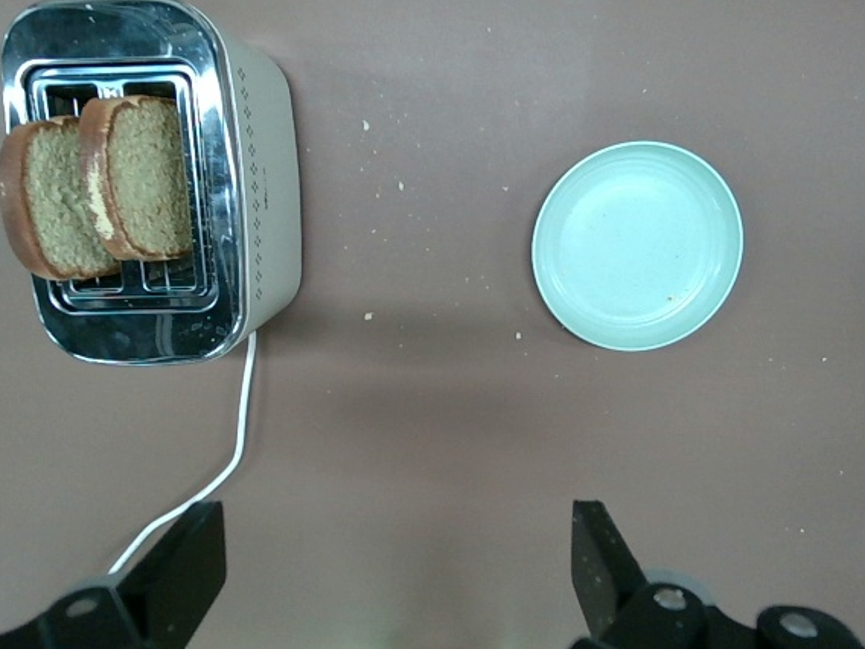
What 3D move, in the hand's own frame, puts the fingertips on the toaster at (105, 43)? Round it.
=> Left 8 in, up 8 in and forward 9 in.
Please estimate the fingertips' distance from the bread slice at (55, 241). Round it.
=> Approx. 13 in.
